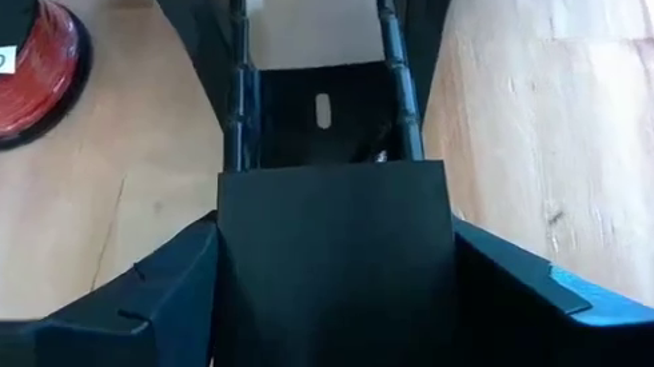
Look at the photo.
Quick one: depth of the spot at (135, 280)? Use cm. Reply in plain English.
The depth is 6.9 cm.
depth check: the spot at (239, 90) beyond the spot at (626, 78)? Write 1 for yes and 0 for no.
0
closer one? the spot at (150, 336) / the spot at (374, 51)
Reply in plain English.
The spot at (150, 336).
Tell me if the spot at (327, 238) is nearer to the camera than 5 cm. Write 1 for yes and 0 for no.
0
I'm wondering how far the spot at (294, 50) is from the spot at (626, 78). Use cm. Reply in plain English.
About 11.0 cm, straight-line.
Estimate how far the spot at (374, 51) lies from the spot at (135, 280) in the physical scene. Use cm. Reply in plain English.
~11.4 cm
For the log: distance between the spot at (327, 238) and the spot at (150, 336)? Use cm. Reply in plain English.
Roughly 4.0 cm in a straight line.
